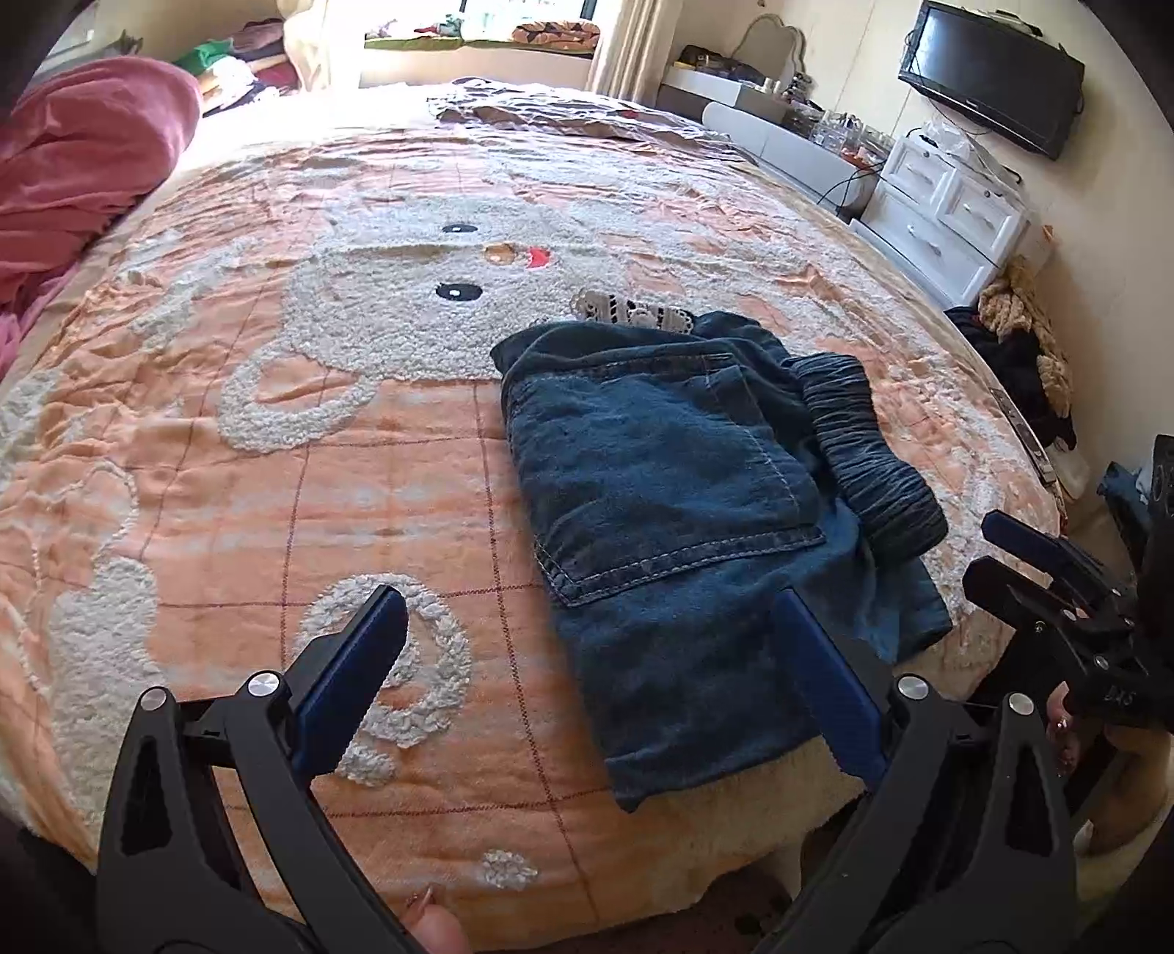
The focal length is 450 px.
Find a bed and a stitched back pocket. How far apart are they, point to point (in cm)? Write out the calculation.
Bed: pixel (221, 456), depth ≈ 16.4 cm
Stitched back pocket: pixel (661, 470), depth ≈ 14.3 cm
Difference across the image ≈ 19.8 cm
Depth difference = 16.4 − 14.3 = 2.1 cm
Total distance = √(difference across the image² + depth difference²) = √(19.8² + 2.1²) = 19.9 cm
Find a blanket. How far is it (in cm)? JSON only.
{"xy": [294, 456], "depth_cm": 17.3}
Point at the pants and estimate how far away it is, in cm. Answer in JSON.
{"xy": [683, 500], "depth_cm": 13.6}
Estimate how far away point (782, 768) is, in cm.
13.3
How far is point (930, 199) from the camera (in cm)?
90.5
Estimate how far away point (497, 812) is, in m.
0.109
